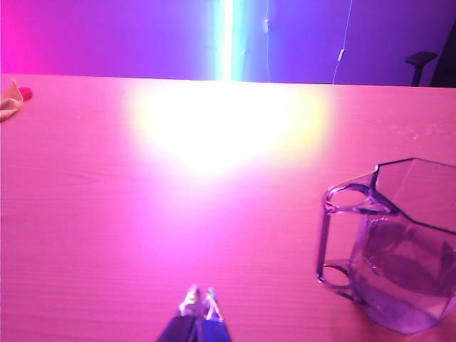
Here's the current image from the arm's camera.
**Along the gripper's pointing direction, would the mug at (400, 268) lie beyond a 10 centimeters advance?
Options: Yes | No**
No

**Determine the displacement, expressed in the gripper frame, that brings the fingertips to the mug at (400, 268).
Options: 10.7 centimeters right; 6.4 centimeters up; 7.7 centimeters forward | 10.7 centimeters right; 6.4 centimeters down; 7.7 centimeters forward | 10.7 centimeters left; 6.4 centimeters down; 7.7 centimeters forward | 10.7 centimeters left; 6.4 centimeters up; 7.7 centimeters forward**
10.7 centimeters right; 6.4 centimeters down; 7.7 centimeters forward

